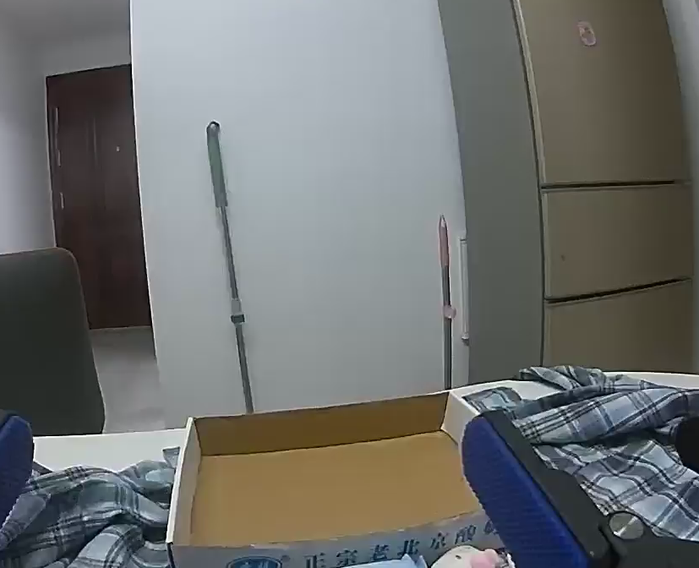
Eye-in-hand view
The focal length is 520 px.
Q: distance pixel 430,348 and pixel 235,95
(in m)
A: 0.96
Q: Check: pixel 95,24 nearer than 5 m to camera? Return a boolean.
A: True
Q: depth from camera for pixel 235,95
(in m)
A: 1.40
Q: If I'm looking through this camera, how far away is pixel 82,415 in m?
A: 1.06
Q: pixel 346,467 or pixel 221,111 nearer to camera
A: pixel 346,467
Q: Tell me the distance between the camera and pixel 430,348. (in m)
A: 1.62
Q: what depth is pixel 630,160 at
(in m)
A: 1.11
